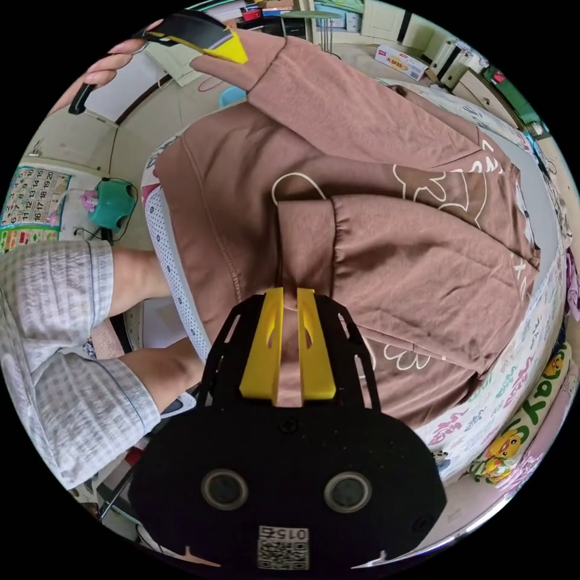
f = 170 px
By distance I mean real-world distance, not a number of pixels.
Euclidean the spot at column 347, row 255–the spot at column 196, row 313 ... 216 mm
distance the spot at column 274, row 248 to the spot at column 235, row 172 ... 115 mm
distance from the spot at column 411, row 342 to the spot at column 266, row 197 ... 270 mm
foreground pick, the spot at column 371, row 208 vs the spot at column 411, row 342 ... The spot at column 371, row 208
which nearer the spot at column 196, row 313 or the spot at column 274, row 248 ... The spot at column 274, row 248
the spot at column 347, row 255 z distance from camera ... 179 mm
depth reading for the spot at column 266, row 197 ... 181 mm
